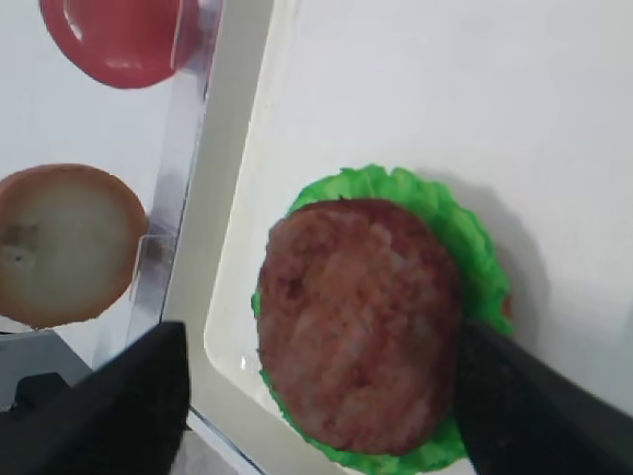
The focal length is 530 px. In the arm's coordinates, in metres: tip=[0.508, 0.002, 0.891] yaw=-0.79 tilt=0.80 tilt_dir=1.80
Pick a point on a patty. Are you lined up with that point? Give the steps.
Patty: pixel (357, 322)
Where the gripper would land if it went straight down: (425, 332)
Offset right in the picture ≈ -0.019 m
Offset up in the picture ≈ 0.002 m
Picture right, in the arm's axes = (cos(yaw), sin(yaw)) = (cos(-0.79), sin(-0.79)) = (0.704, -0.710)
Picture up, in the arm's axes = (-sin(yaw), cos(yaw)) = (0.710, 0.704)
Move = offset right × picture right + offset up × picture up = -0.019 × (0.704, -0.710) + 0.002 × (0.710, 0.704) = (-0.012, 0.015) m
New position = tip + move = (0.508, 0.002) + (-0.012, 0.015) = (0.496, 0.017) m
Distance to move = √((-0.012)² + 0.015²) = 0.019 m
Lined up (within 0.02 m)? 0.019 < 0.02, so yes
